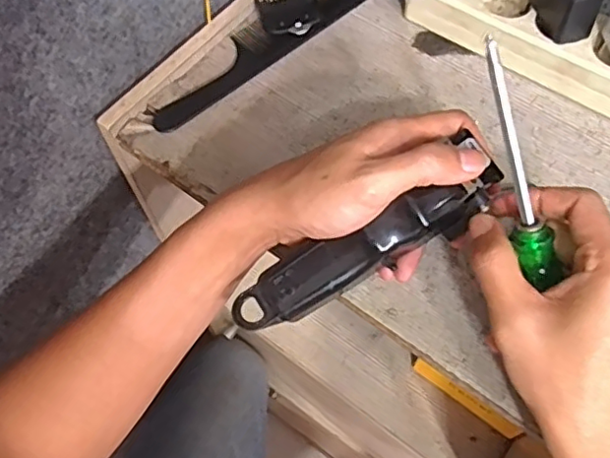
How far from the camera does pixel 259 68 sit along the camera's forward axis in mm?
468

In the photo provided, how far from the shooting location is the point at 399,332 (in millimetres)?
372

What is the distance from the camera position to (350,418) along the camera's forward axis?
80.8 centimetres

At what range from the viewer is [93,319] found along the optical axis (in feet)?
1.198

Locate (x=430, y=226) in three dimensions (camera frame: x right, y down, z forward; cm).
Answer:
(7.2, -0.2, 34.6)

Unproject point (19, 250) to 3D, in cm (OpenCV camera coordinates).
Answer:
(-21.3, 1.6, 46.2)

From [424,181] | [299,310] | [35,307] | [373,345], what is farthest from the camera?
[373,345]

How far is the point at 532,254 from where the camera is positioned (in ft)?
1.027

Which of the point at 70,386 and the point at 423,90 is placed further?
the point at 423,90

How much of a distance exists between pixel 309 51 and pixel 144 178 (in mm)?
174

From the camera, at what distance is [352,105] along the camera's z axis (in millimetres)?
450

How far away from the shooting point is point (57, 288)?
52.8 centimetres

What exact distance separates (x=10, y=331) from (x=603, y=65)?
49.7 centimetres

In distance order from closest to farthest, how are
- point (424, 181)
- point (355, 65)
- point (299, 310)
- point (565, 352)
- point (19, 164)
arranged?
point (565, 352) → point (424, 181) → point (299, 310) → point (19, 164) → point (355, 65)

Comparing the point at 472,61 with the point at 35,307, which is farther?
the point at 35,307

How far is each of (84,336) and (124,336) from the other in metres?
0.023

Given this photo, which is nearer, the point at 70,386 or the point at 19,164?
the point at 70,386

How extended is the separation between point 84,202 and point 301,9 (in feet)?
0.772

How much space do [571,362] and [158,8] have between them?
0.355 metres

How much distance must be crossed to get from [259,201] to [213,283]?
63 millimetres

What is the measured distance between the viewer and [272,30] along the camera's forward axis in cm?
47.9

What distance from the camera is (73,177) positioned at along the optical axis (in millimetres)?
466

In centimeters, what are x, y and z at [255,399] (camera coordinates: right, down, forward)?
(-6.2, 21.4, 77.8)
